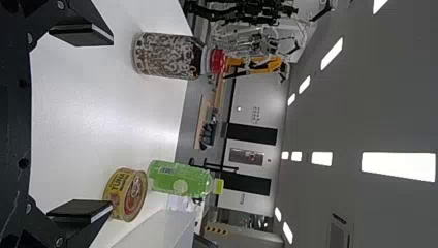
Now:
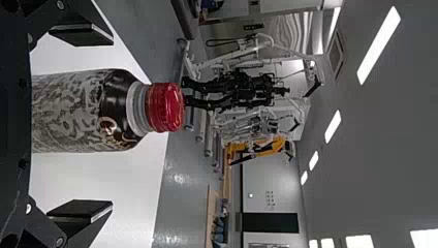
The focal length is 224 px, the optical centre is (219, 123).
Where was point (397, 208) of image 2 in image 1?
[360, 134]
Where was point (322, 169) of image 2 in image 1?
[310, 94]
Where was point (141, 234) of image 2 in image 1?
[174, 123]
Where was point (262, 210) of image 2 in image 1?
[247, 123]
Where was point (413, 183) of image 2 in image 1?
[381, 116]
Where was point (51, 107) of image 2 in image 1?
[165, 57]
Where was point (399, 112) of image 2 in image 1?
[397, 50]
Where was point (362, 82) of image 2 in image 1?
[375, 11]
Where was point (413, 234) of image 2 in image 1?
[365, 155]
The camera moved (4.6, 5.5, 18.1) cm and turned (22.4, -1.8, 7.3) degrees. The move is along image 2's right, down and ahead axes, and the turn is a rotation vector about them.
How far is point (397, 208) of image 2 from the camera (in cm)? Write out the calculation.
Same point in image 1: (360, 134)
Lens distortion: small
Without the rotation = (360, 134) rotated by (-22.4, 1.8, -7.3) degrees = (389, 208)
Disparity in x = 389 − 397 = -8 px, too small to triangulate
Estimated depth ≈ 291.8 cm
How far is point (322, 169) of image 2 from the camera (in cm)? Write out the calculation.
Same point in image 1: (310, 94)
Lens distortion: small
Without the rotation = (310, 94) rotated by (-22.4, 1.8, -7.3) degrees = (321, 171)
Disparity in y = 171 − 169 = 2 px, too small to triangulate
Estimated depth ≈ 652.7 cm
